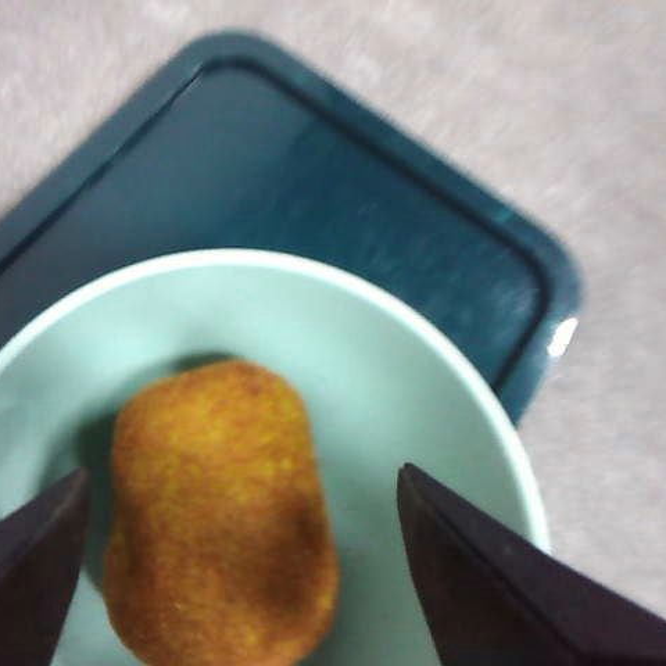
**Question:** How far ahead of the fingertips is the golden oval fruit, measured along the gripper's pointing direction? Tell me briefly.
**Answer:** Close to 0.009 meters.

**Question:** How far ahead of the fingertips is the bowl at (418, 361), measured along the gripper's pointing direction? Tell me briefly.
**Answer:** Close to 0.032 meters.

**Question:** Determine the lateral and vertical displacement of the end effector required to align it with the golden oval fruit in the end effector's frame. Tell me briefly.
**Answer:** 0.007 meters left and 0.012 meters down.

**Question:** In camera terms, does the TCP go up or down to point at the bowl? Tell me briefly.
**Answer:** I'd say up.

**Question:** Horizontally speaking, is the bowl right of the tool tip? True or false?
**Answer:** True.

